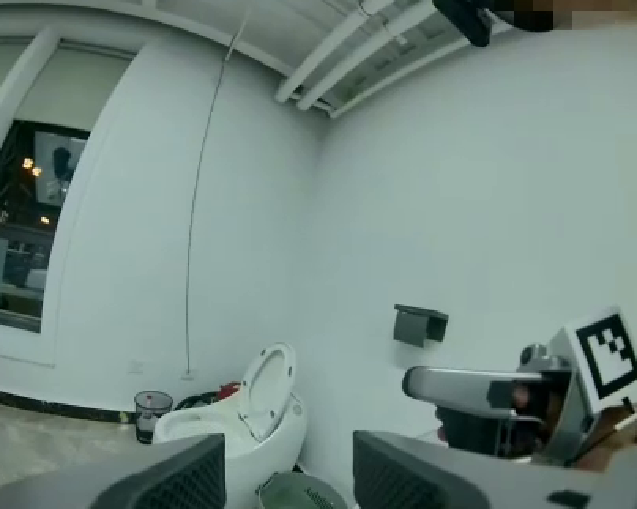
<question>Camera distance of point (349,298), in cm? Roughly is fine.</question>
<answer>124 centimeters from the camera.</answer>
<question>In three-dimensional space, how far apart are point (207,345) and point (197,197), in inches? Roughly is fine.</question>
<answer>Just about 39 inches.</answer>
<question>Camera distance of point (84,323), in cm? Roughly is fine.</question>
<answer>Point (84,323) sits about 96 centimeters away.</answer>
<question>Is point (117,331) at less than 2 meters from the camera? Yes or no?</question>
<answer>Yes</answer>
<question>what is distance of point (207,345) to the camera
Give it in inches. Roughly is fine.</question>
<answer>54 inches from the camera.</answer>
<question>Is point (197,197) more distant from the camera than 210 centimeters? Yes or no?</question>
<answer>No</answer>
